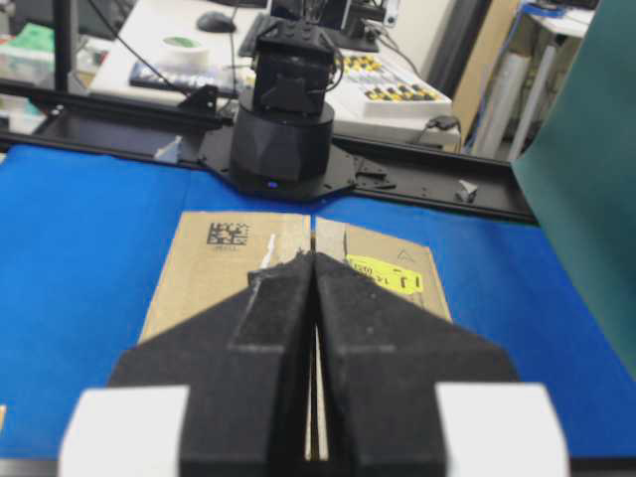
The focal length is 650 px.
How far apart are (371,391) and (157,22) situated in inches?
57.38

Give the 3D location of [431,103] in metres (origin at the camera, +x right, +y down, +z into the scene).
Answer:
(0.226, -0.276, 1.241)

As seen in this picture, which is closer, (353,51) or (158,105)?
(158,105)

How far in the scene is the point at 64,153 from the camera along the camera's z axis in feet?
2.585

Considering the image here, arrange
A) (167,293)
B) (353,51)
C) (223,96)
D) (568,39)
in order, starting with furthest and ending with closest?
(568,39) > (353,51) > (223,96) > (167,293)

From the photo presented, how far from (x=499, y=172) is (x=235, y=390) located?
37.43 inches

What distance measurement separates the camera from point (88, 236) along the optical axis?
2.130 ft

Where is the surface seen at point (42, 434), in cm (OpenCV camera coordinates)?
(-18.4, 12.7, 43.6)

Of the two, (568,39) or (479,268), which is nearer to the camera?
(479,268)

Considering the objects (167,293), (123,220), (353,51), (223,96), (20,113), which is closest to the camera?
(167,293)

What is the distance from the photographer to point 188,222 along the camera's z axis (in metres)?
0.501

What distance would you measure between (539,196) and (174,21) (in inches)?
36.81

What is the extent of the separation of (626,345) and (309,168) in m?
0.400

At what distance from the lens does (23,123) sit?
2.799ft

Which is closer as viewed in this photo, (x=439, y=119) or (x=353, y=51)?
(x=439, y=119)

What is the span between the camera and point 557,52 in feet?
8.299

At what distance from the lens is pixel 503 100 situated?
109.94 inches

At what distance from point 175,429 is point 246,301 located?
4.4 centimetres

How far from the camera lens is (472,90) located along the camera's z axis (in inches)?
107.57

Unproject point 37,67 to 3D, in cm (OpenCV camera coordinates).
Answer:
(-108.0, -70.4, 251.5)

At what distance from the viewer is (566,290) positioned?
28.75 inches

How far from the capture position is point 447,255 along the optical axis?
0.748 meters

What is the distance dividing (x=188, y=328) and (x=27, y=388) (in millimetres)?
416
